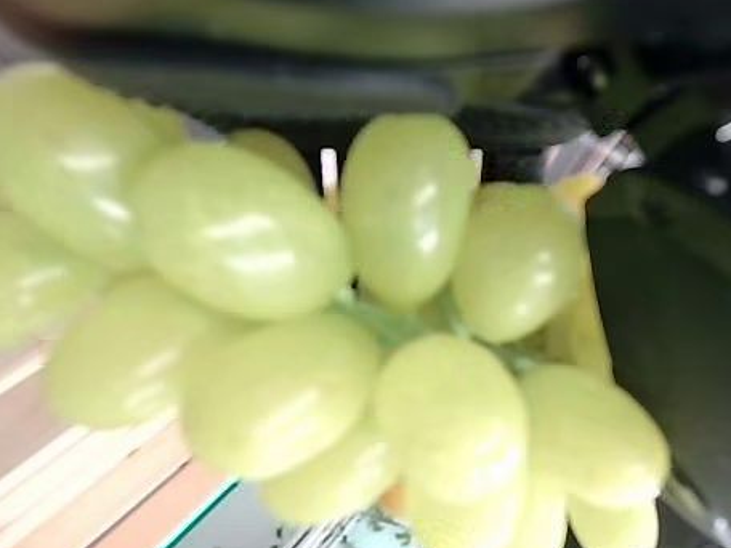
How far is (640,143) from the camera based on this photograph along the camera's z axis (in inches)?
2.37

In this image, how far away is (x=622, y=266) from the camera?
6.4cm

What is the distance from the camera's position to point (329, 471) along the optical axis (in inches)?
2.81

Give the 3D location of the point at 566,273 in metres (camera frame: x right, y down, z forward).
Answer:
(0.030, 0.000, 0.071)

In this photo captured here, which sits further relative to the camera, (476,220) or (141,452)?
(141,452)

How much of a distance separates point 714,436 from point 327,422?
2.21 inches

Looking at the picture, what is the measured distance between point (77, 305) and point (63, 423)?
335 millimetres

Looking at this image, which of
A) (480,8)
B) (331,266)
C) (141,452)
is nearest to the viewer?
(480,8)

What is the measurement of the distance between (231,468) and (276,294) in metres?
0.023

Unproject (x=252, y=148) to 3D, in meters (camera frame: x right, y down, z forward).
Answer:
(-0.016, -0.018, 0.074)

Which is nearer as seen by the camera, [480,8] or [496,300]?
[480,8]

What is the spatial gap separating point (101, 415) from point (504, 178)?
0.250 feet

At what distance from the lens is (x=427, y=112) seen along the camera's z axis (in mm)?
65

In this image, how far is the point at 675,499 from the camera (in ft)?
0.279

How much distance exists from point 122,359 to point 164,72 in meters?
0.036

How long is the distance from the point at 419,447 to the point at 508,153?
0.050 meters

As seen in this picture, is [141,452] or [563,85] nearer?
[563,85]

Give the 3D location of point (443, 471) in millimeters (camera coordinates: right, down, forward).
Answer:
(11, 27, 64)

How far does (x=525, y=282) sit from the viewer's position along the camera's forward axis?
69 mm

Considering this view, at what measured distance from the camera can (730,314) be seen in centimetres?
5.5

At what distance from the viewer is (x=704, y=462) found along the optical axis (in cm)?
7.1

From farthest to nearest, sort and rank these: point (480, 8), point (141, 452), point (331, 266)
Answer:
point (141, 452)
point (331, 266)
point (480, 8)

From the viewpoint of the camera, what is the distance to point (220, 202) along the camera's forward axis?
2.38 inches
